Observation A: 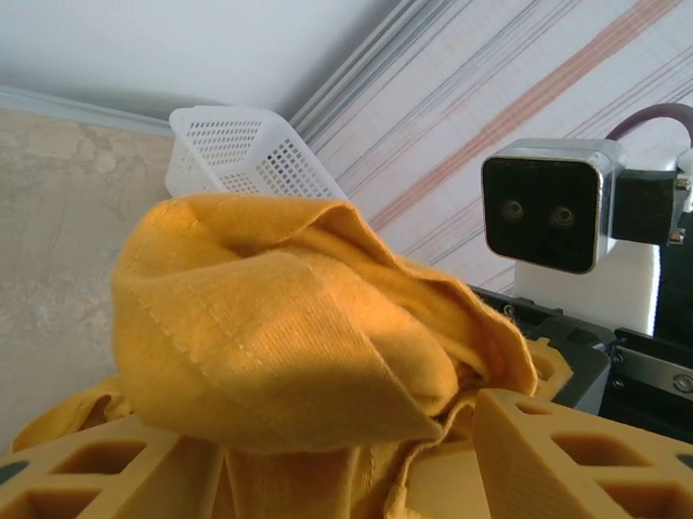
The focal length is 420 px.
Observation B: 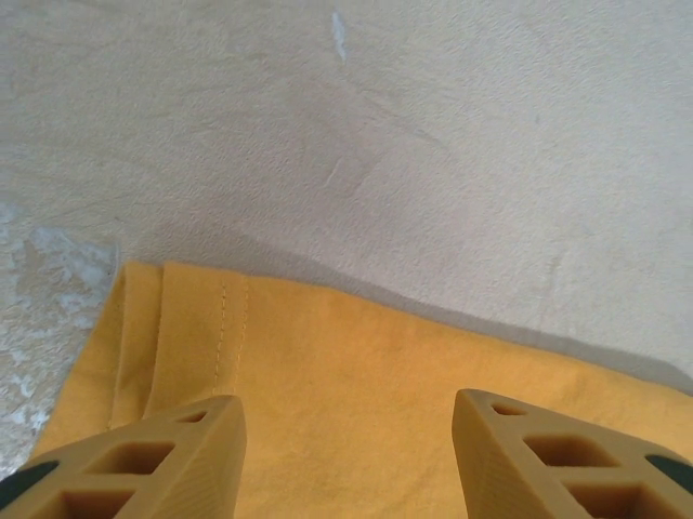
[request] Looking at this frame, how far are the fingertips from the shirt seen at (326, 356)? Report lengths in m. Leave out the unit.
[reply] 0.038
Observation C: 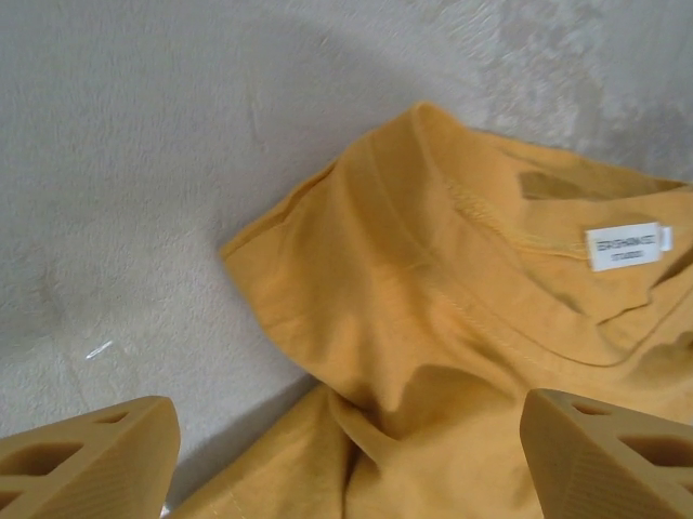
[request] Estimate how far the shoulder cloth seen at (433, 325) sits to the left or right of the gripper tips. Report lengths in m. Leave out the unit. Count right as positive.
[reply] 0.027
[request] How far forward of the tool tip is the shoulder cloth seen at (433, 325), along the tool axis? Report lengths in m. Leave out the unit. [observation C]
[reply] 0.039
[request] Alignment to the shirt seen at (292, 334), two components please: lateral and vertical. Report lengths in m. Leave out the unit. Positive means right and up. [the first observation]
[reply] -0.008, 0.035
